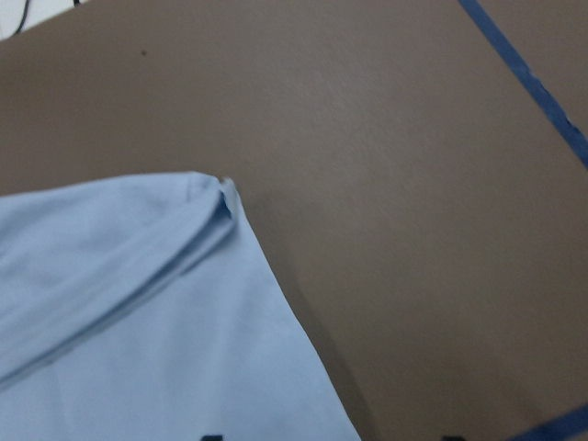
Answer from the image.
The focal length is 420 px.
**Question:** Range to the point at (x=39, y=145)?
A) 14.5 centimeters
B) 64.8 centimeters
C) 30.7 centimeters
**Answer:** C

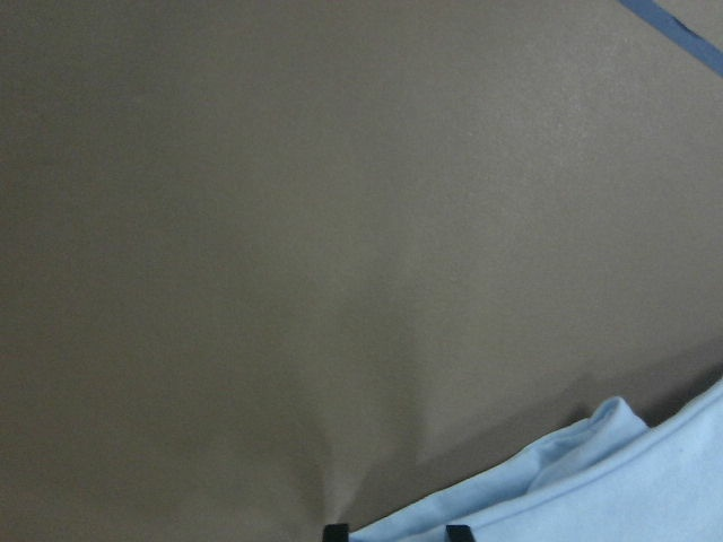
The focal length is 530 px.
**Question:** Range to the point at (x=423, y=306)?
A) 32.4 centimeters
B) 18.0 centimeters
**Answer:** B

